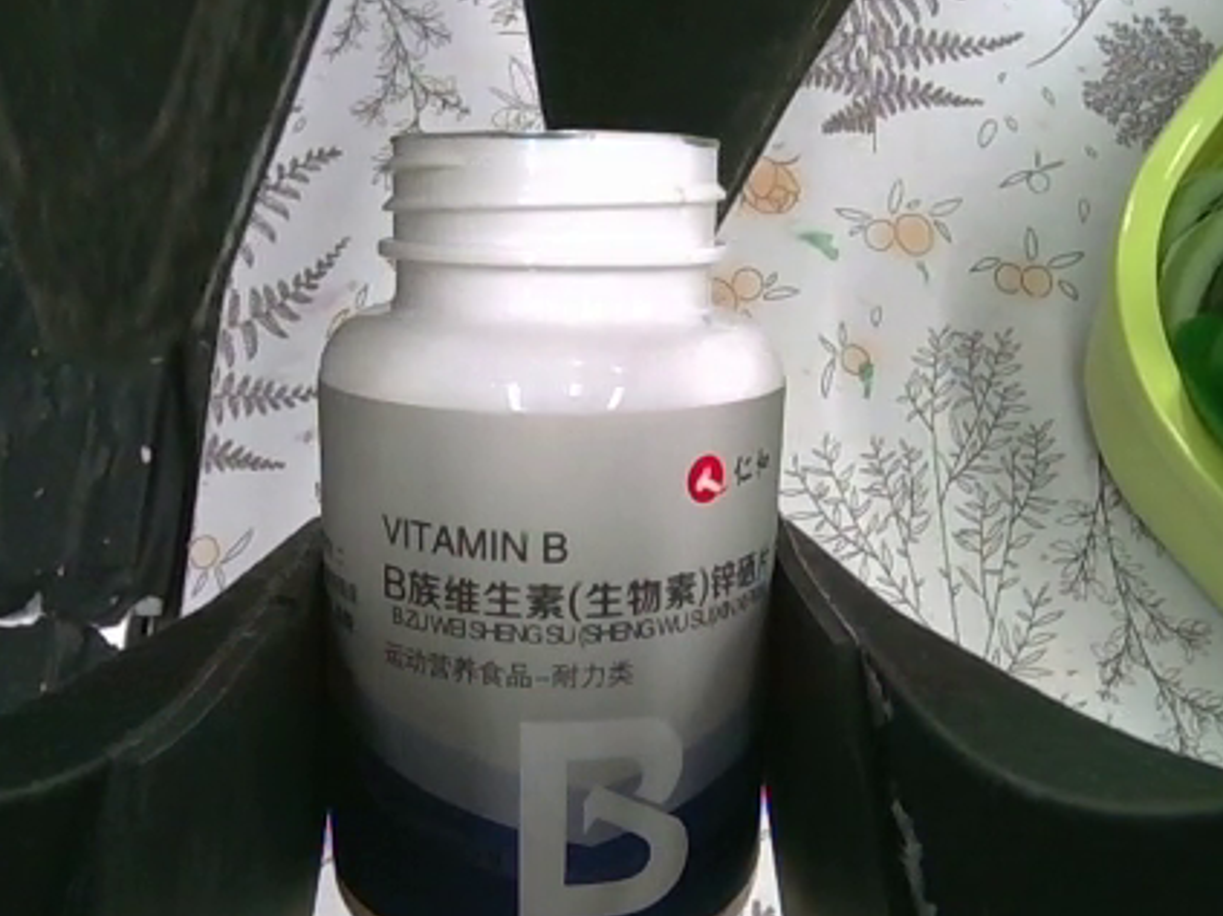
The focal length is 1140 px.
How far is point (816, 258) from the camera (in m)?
0.324
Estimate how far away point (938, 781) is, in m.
0.075
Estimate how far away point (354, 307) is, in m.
0.321
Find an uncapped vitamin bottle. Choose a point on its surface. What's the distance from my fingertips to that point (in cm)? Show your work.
Where the fingertips would meet: pixel (554, 546), depth ≈ 14.9 cm
Uncapped vitamin bottle: pixel (550, 648), depth ≈ 10.5 cm
Forward = object depth − fingertip depth = 10.5 − 14.9 = -4.4 cm
Right of the fingertips ≈ 0.0 cm
Down from the fingertips ≈ 0.4 cm
Total distance = √(forward² + right² + down²) = √((-4.4)² + 0.0² + 0.4²) = 4.4 cm
